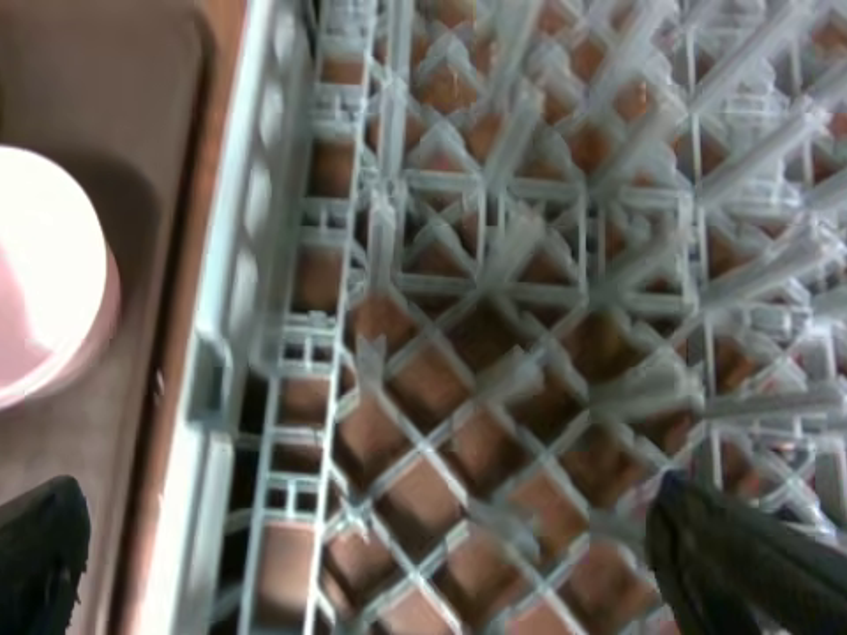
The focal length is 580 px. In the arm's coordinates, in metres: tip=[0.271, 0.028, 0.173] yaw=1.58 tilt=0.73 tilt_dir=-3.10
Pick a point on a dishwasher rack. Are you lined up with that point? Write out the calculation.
Dishwasher rack: at (565, 281)
Where the gripper would land, going straight down: (369, 505)
Error right in the picture ≈ 0.095 m
Error up in the picture ≈ 0.105 m
Picture right, in the arm's axes = (cos(yaw), sin(yaw)) = (cos(1.58), sin(1.58)) = (-0.009, 1.000)
Picture up, in the arm's axes = (-sin(yaw), cos(yaw)) = (-1.000, -0.009)
Move = error right × picture right + error up × picture up = 0.095 × (-0.009, 1.000) + 0.105 × (-1.000, -0.009) = (-0.106, 0.094) m
Target = tip + move = (0.271, 0.028) + (-0.106, 0.094) = (0.165, 0.122) m
Distance to move = √((-0.106)² + 0.094²) = 0.142 m
Lined up (within 0.02 m)? 0.142 ≥ 0.02, so no
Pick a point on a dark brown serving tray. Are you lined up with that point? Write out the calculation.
Dark brown serving tray: at (99, 60)
Where the gripper would land, going straight down: (369, 505)
Error right in the picture ≈ -0.158 m
Error up in the picture ≈ 0.241 m
Picture right, in the arm's axes = (cos(yaw), sin(yaw)) = (cos(1.58), sin(1.58)) = (-0.009, 1.000)
Picture up, in the arm's axes = (-sin(yaw), cos(yaw)) = (-1.000, -0.009)
Move = error right × picture right + error up × picture up = -0.158 × (-0.009, 1.000) + 0.241 × (-1.000, -0.009) = (-0.240, -0.160) m
Target = tip + move = (0.271, 0.028) + (-0.240, -0.160) = (0.031, -0.132) m
Distance to move = √((-0.240)² + (-0.160)²) = 0.288 m
Lined up (within 0.02 m)? 0.288 ≥ 0.02, so no
